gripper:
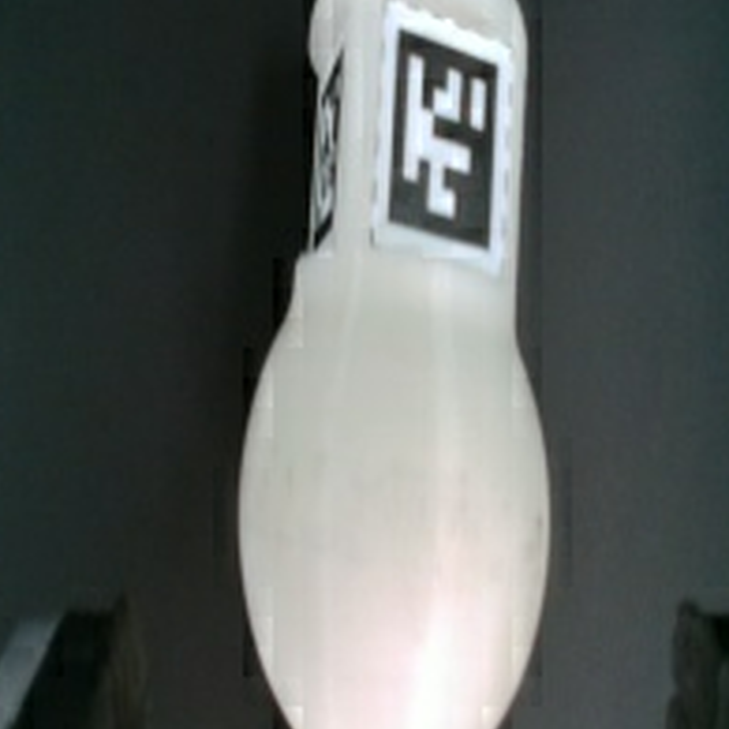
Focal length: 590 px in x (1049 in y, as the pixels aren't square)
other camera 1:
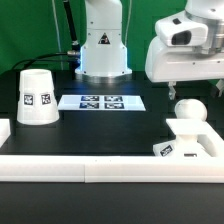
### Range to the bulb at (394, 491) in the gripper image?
Depth: 94 mm.

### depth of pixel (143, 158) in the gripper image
That's 145 mm.

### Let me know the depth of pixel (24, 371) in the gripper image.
The camera is 146 mm from pixel (24, 371) in the gripper image.

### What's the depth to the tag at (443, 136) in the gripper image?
I'd estimate 105 mm.

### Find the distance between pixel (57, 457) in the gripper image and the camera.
Depth: 147 mm.

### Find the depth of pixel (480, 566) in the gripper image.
Around 96 mm.

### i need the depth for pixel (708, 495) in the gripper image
Pixel (708, 495) in the gripper image sits about 154 mm away.

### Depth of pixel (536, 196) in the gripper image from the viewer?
About 149 mm from the camera.

